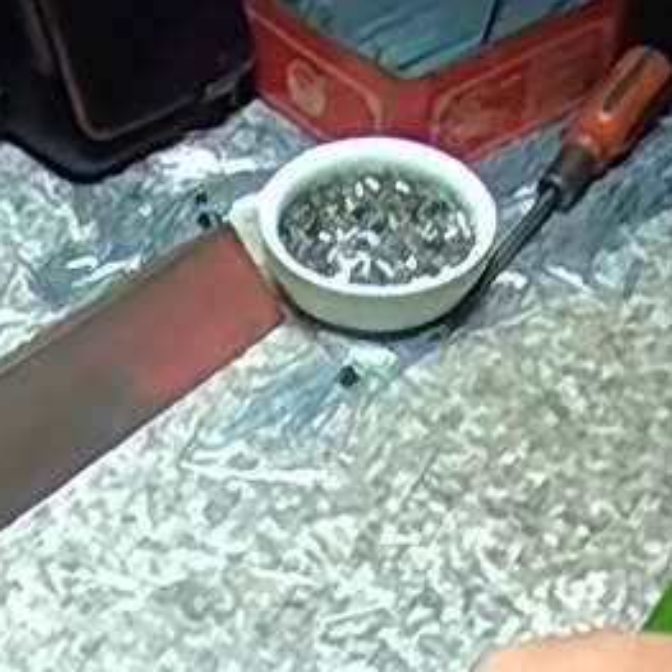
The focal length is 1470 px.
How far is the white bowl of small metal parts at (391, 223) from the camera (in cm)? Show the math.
Opposite edges: (258, 231), (498, 231)
Actual size ≈ 7.6 cm
Size in the image = 498 − 258 = 240 px
Distance from the camera = focal length × actual size / size in the image = 1470 × 7.6 / 240 = 46.5 cm
